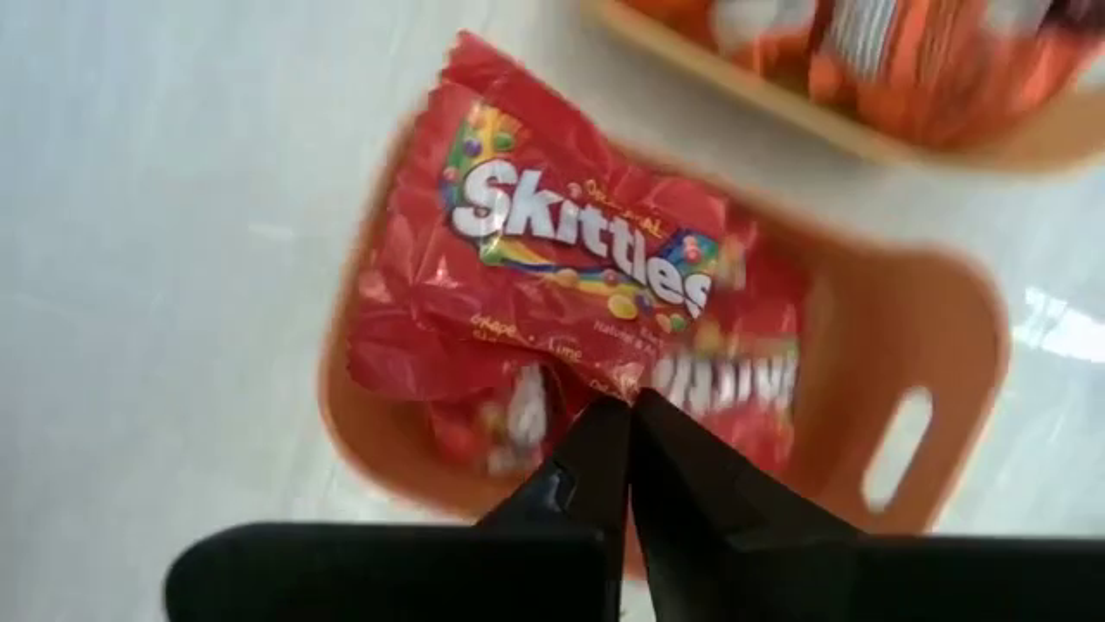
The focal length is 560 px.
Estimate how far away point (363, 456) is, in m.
0.13
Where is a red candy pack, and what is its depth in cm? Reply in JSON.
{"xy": [549, 247], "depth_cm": 10.8}
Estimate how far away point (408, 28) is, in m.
0.18
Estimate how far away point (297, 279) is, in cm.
18.8
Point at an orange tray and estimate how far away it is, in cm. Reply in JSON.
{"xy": [907, 330], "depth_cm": 15.5}
